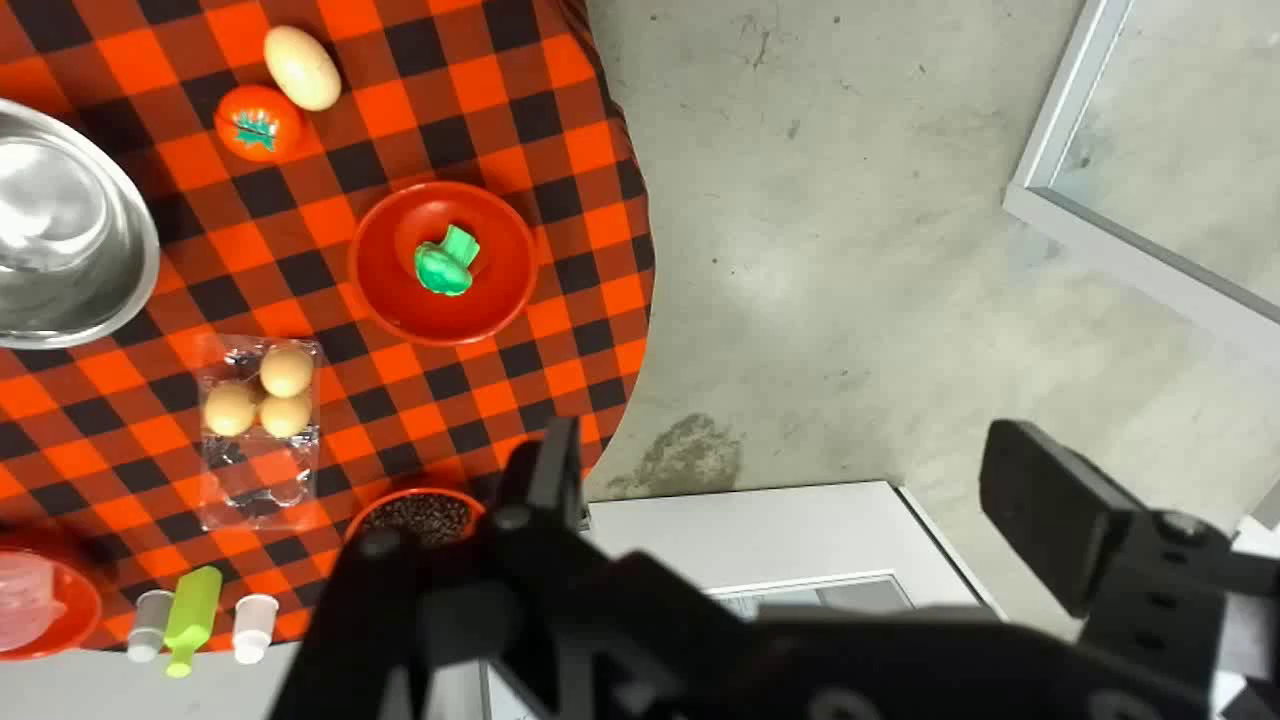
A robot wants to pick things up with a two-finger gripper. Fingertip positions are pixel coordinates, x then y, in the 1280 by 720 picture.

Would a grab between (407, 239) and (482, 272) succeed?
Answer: Yes

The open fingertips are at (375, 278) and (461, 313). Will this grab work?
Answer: No

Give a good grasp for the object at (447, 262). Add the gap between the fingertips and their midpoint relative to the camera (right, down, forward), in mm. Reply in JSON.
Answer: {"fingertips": [[411, 282], [486, 235]], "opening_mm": 84, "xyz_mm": [-179, -96, 679]}

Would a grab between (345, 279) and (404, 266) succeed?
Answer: Yes

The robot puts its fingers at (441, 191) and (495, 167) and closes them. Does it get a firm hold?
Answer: No

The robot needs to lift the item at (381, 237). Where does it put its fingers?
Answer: [[339, 258], [404, 257]]

